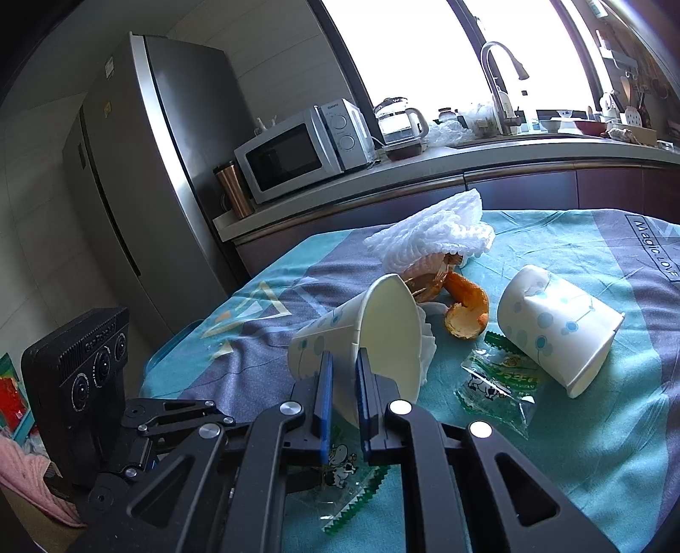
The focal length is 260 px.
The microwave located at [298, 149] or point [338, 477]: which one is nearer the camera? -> point [338, 477]
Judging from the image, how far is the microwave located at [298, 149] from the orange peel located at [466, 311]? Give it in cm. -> 79.6
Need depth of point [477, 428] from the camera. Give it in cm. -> 6.4
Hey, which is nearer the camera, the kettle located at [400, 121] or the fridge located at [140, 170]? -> fridge
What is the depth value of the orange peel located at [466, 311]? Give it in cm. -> 18.9
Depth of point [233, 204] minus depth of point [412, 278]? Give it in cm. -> 58.3
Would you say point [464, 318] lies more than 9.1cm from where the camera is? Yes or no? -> Yes
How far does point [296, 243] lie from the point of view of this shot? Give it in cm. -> 75.0
